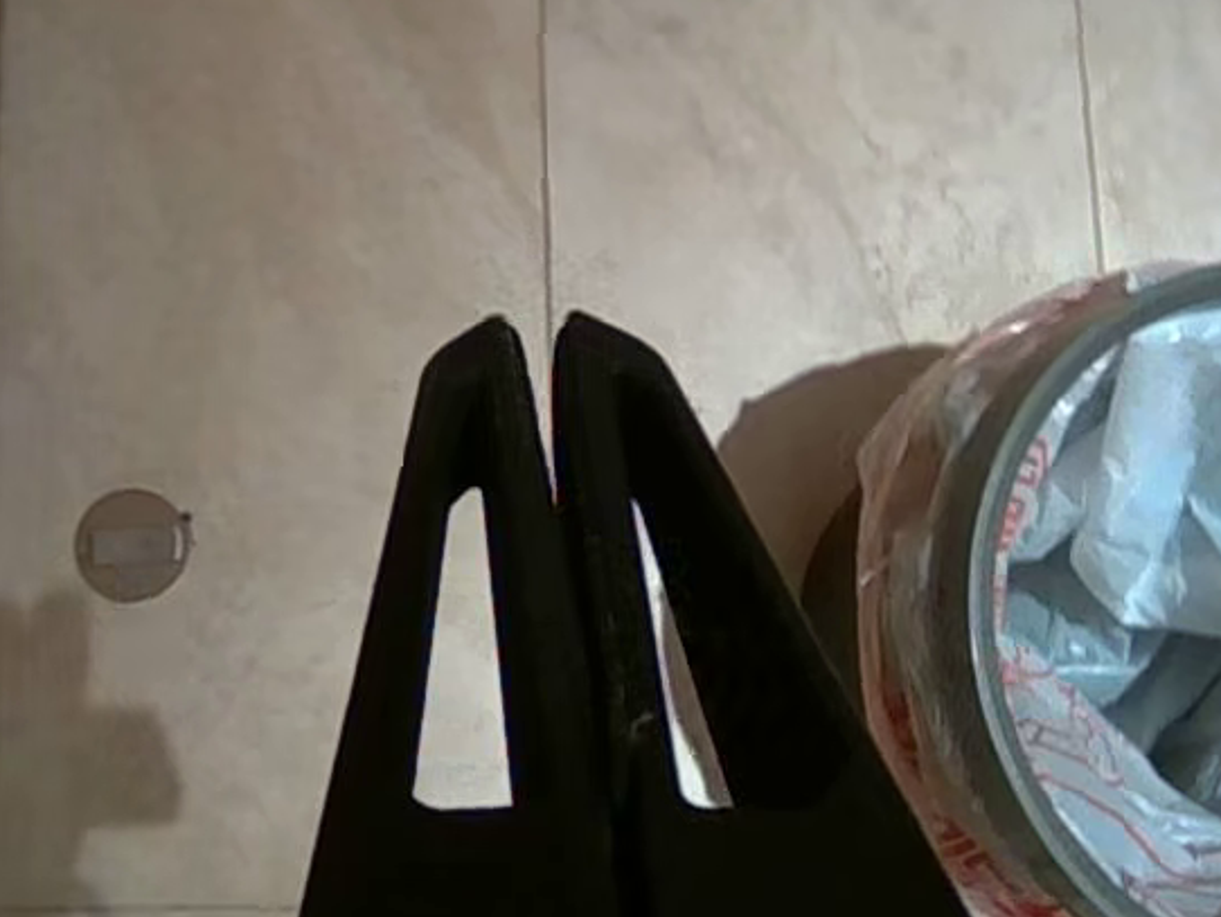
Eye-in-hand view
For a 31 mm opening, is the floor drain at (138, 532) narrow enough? No.
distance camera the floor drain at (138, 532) Close to 782 mm.
